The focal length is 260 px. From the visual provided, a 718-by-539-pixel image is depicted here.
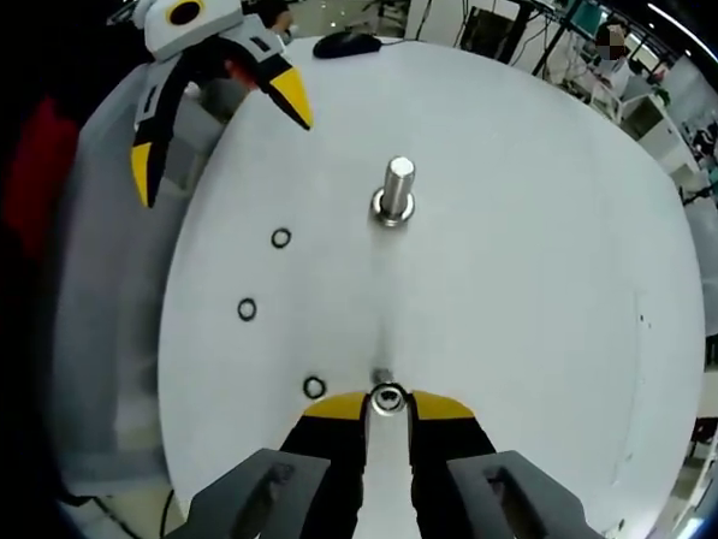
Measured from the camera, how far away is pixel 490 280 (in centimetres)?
19.7

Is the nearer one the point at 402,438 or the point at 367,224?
the point at 402,438

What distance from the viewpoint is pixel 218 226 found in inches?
8.50

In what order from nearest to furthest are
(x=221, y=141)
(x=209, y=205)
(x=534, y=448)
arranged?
(x=534, y=448), (x=209, y=205), (x=221, y=141)

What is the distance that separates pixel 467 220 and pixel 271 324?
0.620 feet

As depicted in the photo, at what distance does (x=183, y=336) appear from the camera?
0.618ft

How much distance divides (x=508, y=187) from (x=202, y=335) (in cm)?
32.6

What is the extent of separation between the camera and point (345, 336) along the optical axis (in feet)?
0.62

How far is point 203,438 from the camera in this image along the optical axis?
0.16 m

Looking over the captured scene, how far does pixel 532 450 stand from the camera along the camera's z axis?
0.15m

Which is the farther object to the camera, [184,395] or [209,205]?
[209,205]

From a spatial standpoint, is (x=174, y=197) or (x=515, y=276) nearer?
(x=515, y=276)

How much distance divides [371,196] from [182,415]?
272mm

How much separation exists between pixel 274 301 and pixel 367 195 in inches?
4.71

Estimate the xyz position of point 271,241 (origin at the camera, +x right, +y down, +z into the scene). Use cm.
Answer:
(-7.5, -2.5, 21.0)

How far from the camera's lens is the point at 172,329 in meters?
0.19

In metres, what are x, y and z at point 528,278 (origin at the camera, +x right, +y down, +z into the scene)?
(0.155, 0.007, 0.197)

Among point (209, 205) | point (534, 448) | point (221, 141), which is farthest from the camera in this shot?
point (221, 141)

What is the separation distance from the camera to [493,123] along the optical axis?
0.25 m

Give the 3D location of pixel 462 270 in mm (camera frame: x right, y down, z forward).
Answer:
(86, 0, 200)

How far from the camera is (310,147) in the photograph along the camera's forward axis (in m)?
0.24

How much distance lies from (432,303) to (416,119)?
205 mm

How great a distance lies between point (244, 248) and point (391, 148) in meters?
0.17
